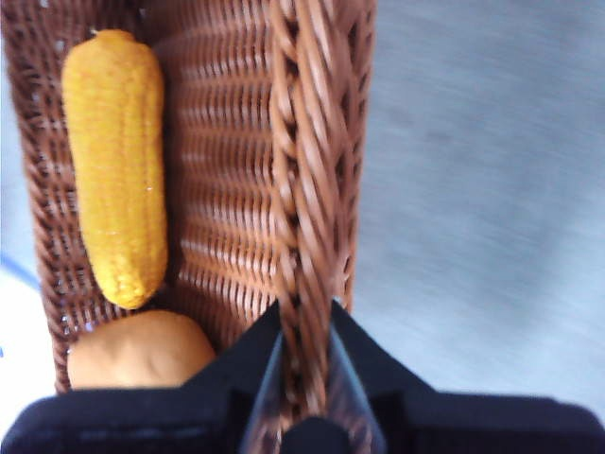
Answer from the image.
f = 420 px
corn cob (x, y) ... (x=115, y=166)
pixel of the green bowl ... not found
